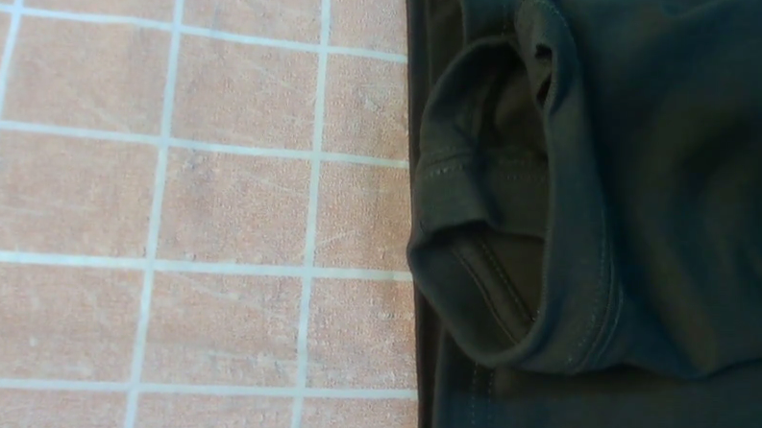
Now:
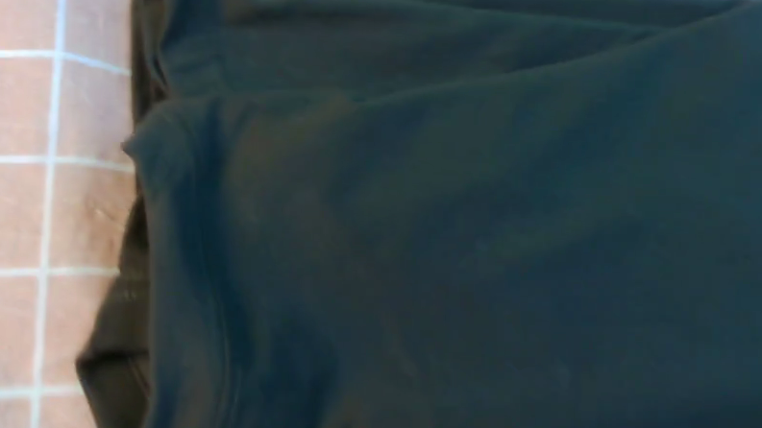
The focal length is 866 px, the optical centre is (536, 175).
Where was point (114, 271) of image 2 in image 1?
[383, 161]
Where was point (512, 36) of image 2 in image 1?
out of view
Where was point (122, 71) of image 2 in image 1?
out of view
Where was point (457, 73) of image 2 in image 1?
out of view
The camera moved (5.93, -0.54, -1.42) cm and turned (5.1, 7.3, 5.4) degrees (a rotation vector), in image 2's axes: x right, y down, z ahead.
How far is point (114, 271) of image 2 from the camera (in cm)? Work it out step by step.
Same point in image 1: (383, 161)
Lens distortion: small
With the camera's turn undone = (383, 161) rotated by (-5.1, -7.3, -5.4) degrees = (268, 259)
Disparity in x = 268 - 114 = 154 px
Pixels from centre = 268 - 536 = -268 px
Depth = (focal length * move right - pixels from centre * move ahead) / disparity = (866 * 5.93 - (-268) * (-1.42)) / 154 = (5135.38 - 380.56) / 154 = 4754.82 / 154 = 30.9 cm
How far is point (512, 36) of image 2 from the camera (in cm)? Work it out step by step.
Same point in image 1: out of view, so can't triangulate
Depth: about 42.0 cm
